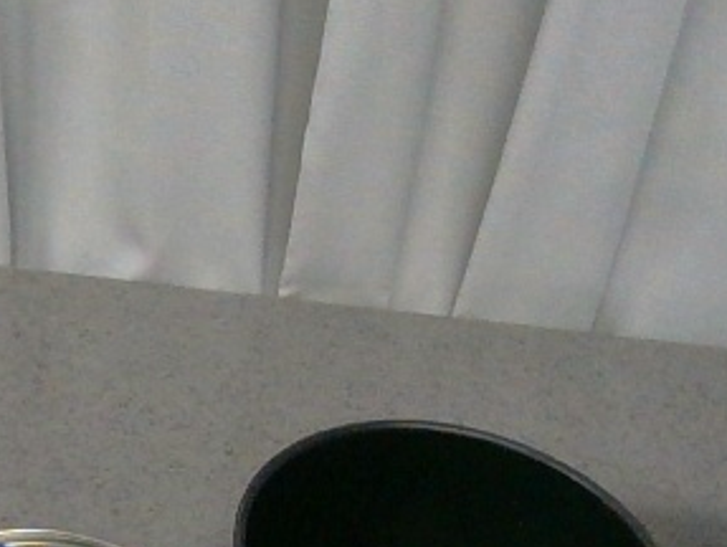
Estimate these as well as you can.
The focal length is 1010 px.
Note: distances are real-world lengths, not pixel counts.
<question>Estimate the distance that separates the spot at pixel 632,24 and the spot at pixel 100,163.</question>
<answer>34.2 cm</answer>
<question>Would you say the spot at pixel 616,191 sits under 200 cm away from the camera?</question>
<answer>yes</answer>
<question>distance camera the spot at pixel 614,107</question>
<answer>66.2 cm</answer>
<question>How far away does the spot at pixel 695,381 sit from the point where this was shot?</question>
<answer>71.5 cm</answer>
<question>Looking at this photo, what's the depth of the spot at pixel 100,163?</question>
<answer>68.9 cm</answer>
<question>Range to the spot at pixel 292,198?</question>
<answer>70.2 cm</answer>
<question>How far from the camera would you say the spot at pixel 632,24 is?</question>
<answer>63.8 cm</answer>
